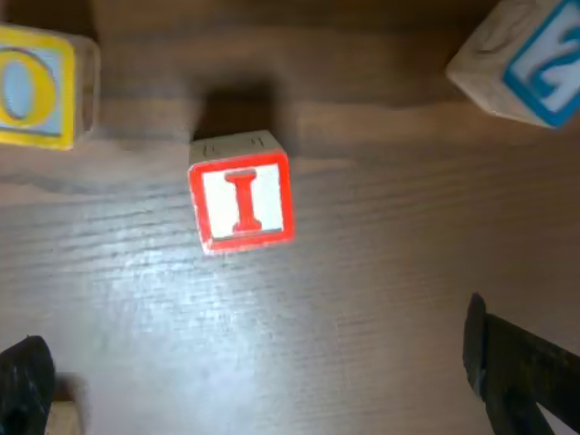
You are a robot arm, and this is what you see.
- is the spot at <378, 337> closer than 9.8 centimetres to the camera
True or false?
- False.
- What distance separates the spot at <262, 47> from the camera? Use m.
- Somewhere near 0.14 metres.
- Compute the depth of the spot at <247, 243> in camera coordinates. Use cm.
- It's roughly 13 centimetres from the lens.
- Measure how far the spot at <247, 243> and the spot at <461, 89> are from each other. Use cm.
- Somewhere around 10 centimetres.
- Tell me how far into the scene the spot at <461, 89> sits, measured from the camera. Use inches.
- Roughly 6 inches from the viewpoint.
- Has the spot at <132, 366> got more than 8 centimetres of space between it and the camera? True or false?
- True.
